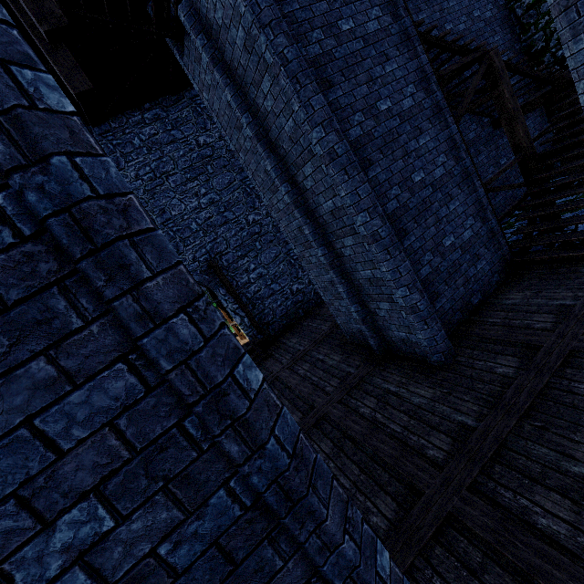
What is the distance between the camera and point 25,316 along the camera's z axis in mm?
1090

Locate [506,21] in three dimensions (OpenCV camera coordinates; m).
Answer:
(7.38, -9.29, 10.02)

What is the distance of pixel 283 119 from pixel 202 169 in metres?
7.27

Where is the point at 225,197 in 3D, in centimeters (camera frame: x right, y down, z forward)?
(-262, -374, 1158)

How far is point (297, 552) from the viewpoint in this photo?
1.50 metres

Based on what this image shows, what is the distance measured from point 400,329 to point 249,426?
5142 millimetres

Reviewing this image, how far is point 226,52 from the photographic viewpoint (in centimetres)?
517

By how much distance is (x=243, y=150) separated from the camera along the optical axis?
680cm

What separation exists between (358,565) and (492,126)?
12451 mm

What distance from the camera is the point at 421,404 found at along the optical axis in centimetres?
500

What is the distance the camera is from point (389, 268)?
201 inches

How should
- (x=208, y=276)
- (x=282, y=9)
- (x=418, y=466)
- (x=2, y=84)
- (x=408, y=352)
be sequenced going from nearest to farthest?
(x=2, y=84)
(x=418, y=466)
(x=282, y=9)
(x=408, y=352)
(x=208, y=276)

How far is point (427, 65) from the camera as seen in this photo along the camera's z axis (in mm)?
5941

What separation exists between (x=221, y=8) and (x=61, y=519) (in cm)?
642

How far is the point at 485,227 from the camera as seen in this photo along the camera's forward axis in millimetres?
6641

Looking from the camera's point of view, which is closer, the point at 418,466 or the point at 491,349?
the point at 418,466

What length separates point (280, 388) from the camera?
8.23 meters

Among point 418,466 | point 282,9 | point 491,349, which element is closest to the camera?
point 418,466

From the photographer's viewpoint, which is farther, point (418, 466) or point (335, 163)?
point (335, 163)

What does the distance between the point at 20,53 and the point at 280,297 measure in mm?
11350

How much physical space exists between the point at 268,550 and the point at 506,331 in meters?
5.63

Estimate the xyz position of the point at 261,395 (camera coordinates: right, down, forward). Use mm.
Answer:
(-158, 534, 1505)
